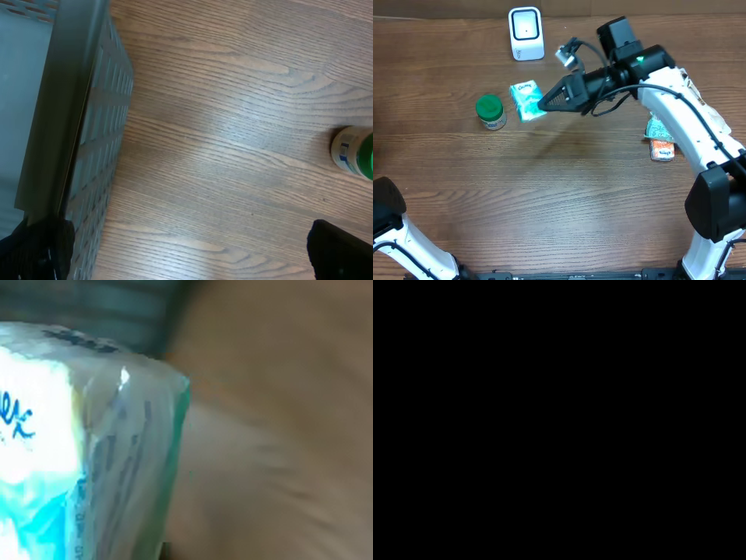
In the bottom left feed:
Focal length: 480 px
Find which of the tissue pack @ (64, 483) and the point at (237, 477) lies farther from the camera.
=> point at (237, 477)
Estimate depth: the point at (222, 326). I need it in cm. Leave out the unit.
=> 53.6
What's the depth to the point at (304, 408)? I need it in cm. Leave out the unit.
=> 42.0
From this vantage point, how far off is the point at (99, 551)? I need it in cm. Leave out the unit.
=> 8.4
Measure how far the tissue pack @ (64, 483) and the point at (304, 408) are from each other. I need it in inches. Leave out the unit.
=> 14.2
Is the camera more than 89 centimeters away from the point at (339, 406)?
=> No.
